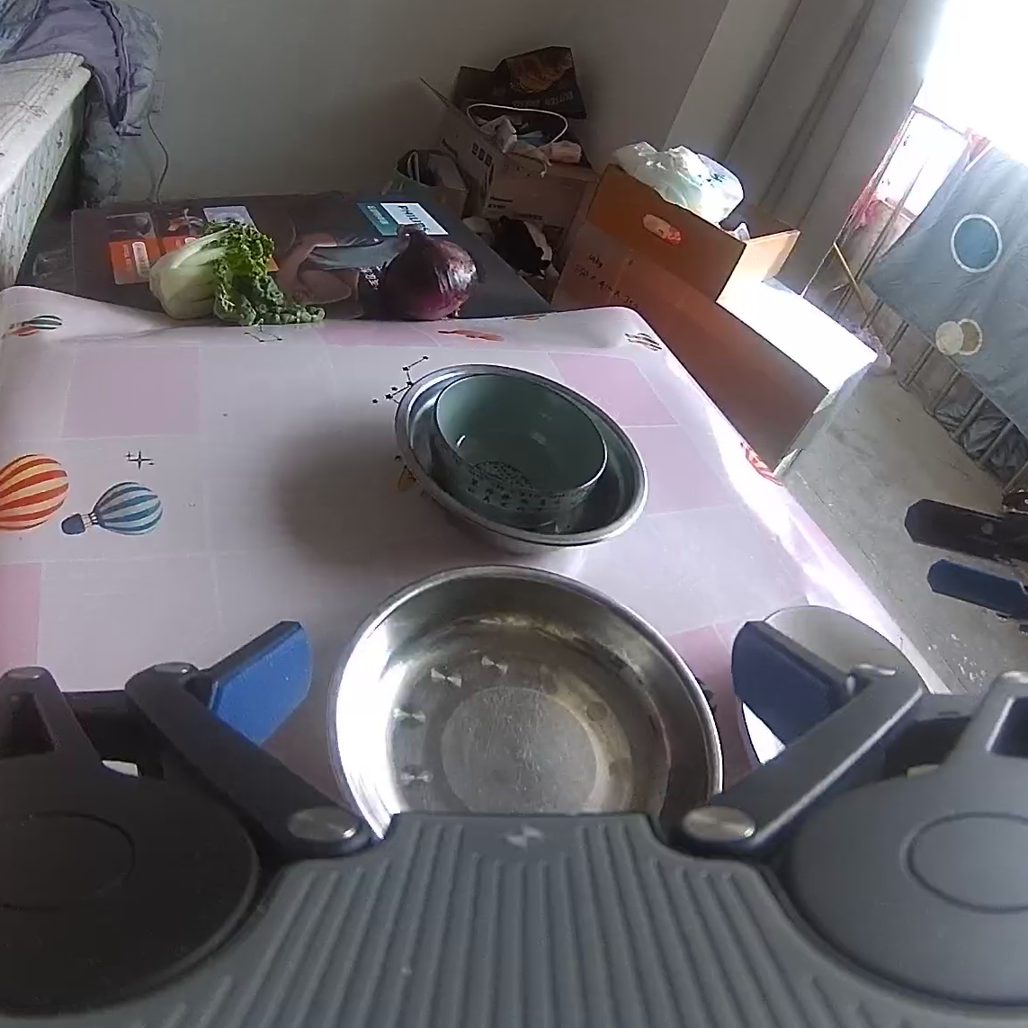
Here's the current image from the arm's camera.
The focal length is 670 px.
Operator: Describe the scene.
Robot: A gripper with blue-tipped fingers is over a table with a pale pink patterned cover, where there are metal basins and a green bowl. A leafy vegetable and a purple onion sit toward the back. Cardboard boxes are stacked beyond the table, and bright light comes in from the right.
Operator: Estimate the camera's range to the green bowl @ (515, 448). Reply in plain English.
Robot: The green bowl @ (515, 448) is at a depth of 45.9 centimeters.
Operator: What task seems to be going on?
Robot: A gripper seems to be handling or arranging bowls on a table.
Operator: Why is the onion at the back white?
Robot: The onion isn't white; it's a dark purple-red.
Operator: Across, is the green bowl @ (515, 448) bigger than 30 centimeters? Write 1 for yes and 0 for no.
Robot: 0
